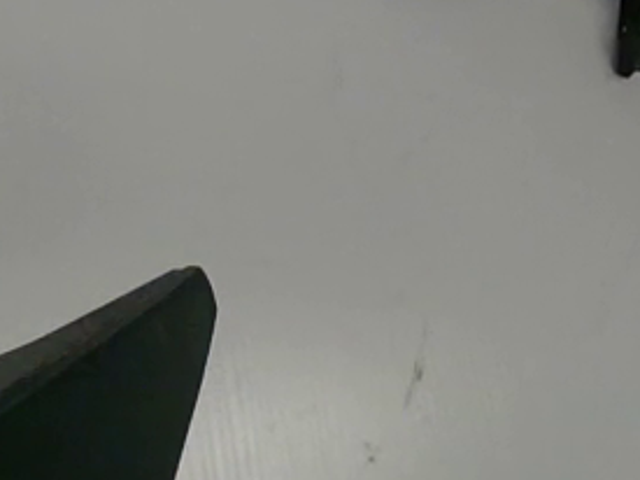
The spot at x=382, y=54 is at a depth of 492 mm.
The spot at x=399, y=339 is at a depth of 459 mm.
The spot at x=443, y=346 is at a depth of 468 mm.
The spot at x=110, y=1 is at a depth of 437 mm.
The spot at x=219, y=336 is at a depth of 424 mm.
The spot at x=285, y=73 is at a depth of 465 mm.
